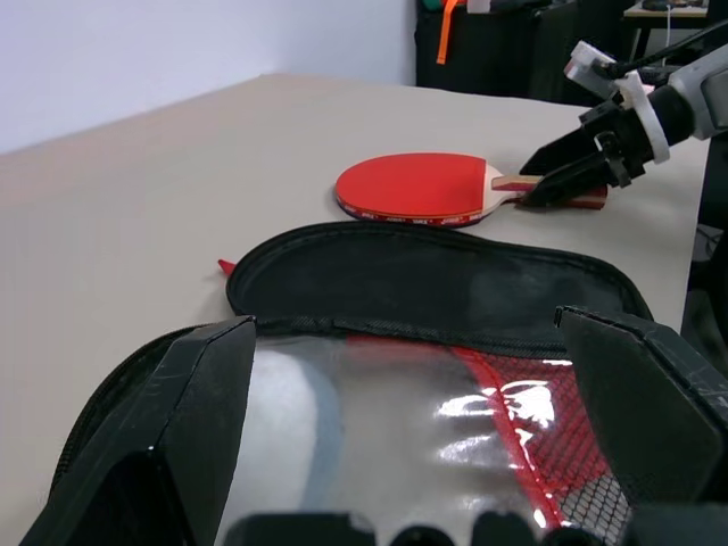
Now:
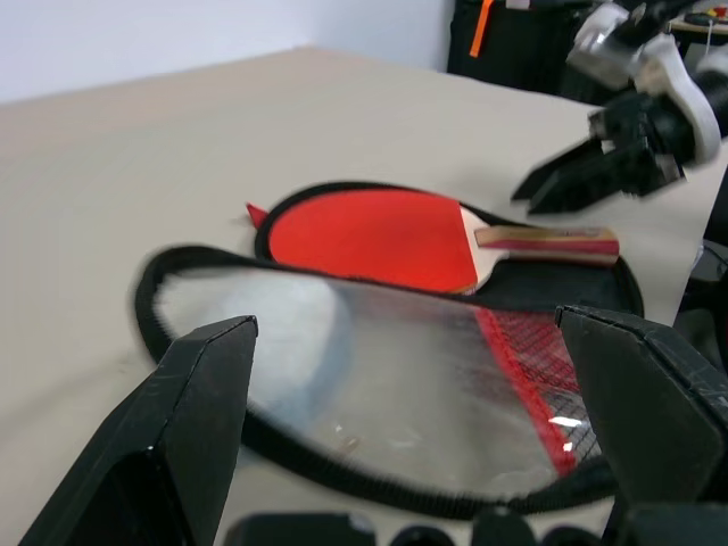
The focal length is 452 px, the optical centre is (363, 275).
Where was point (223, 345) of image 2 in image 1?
on the gripper
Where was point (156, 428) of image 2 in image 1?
on the gripper
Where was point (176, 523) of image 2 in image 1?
on the gripper
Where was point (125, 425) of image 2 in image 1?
on the gripper
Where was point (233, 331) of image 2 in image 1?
on the gripper
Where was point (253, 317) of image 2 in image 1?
on the gripper
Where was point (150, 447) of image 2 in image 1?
on the gripper
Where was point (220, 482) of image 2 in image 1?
on the gripper
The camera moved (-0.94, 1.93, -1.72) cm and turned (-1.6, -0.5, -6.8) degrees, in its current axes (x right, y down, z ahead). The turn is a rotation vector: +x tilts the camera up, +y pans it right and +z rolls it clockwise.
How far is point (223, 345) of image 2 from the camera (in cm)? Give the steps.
Same point in image 1: it moves with the camera, so can't triangulate
Estimated depth ≈ 8.4 cm
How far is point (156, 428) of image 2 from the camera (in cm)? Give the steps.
Same point in image 1: it moves with the camera, so can't triangulate
Estimated depth ≈ 6.1 cm
